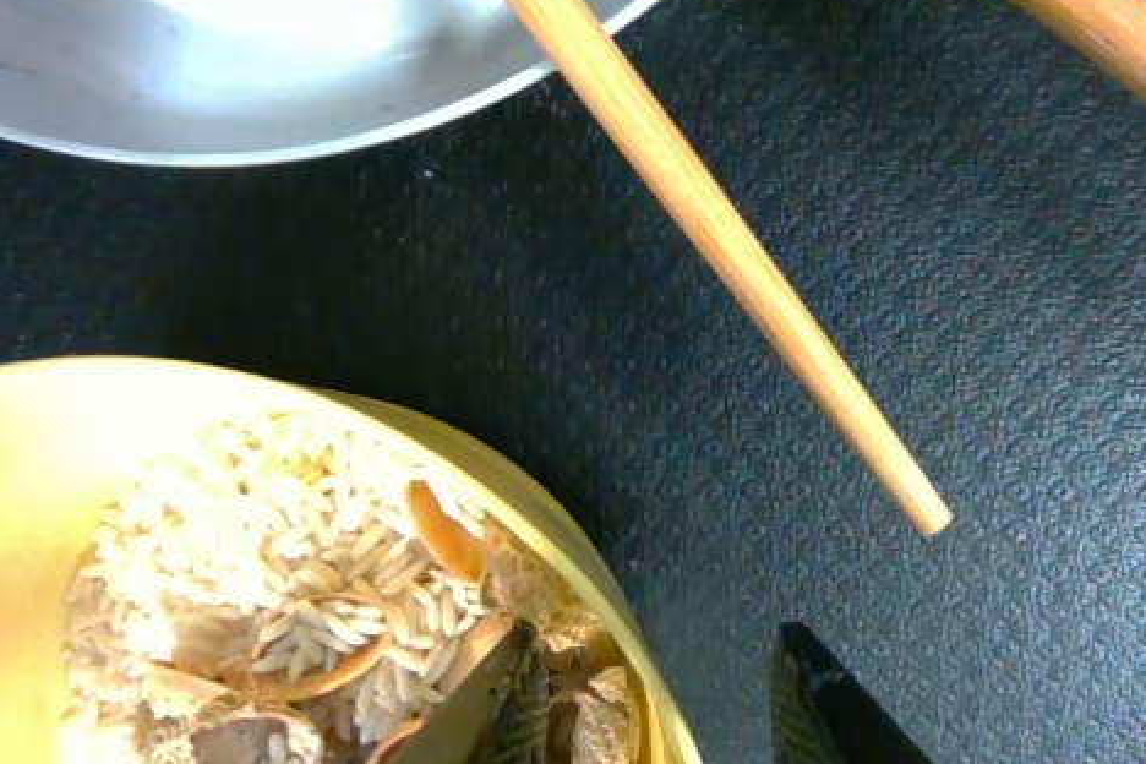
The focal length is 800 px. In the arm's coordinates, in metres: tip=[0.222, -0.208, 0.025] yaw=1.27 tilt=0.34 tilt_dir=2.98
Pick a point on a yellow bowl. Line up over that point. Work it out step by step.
Yellow bowl: pixel (18, 441)
Going straight down, the gripper lands at: (669, 573)
Gap right in the image ≈ -0.078 m
Gap up in the image ≈ 0.026 m
Image right, in the arm's axes = (cos(yaw), sin(yaw)) = (cos(1.27), sin(1.27)) = (0.296, 0.955)
Image up, in the arm's axes = (-sin(yaw), cos(yaw)) = (-0.955, 0.296)
Move = gap right · image right + gap up · image up = -0.078 · (0.296, 0.955) + 0.026 · (-0.955, 0.296) = (-0.048, -0.067) m
Target = tip + move = (0.222, -0.208) + (-0.048, -0.067) = (0.174, -0.275) m
Distance to move = √((-0.048)² + (-0.067)²) = 0.082 m
Lined up already (within 0.02 m)? 0.082 ≥ 0.02, so no
